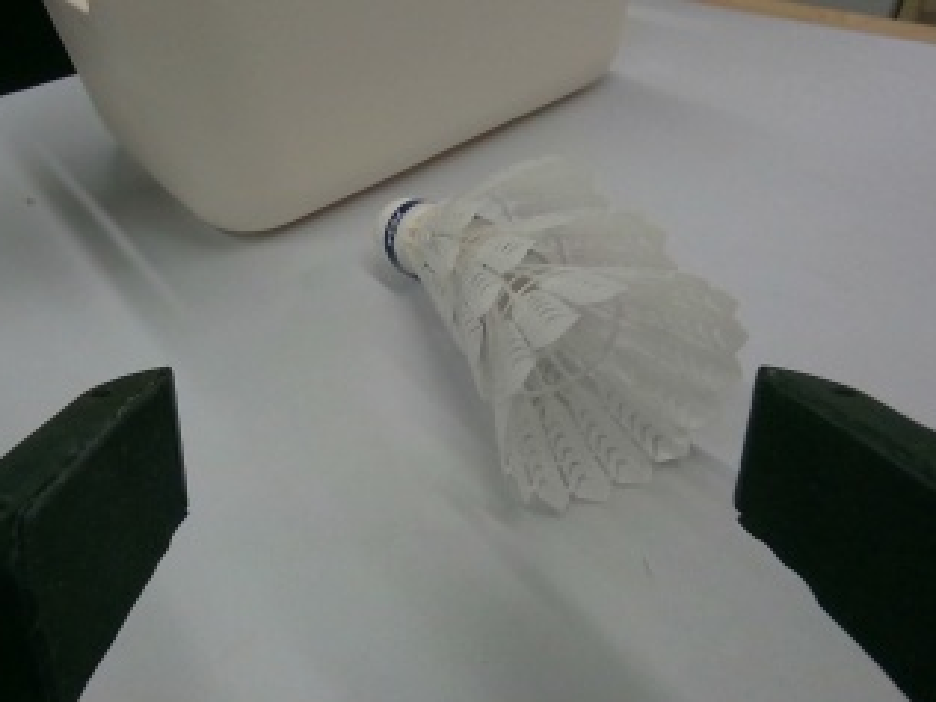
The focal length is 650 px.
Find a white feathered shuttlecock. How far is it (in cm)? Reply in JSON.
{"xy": [549, 312], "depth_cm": 13.5}
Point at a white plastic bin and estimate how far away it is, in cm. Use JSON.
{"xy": [345, 90], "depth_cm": 24.2}
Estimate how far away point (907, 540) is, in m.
0.069
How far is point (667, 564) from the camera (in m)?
0.148
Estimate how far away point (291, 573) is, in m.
0.156
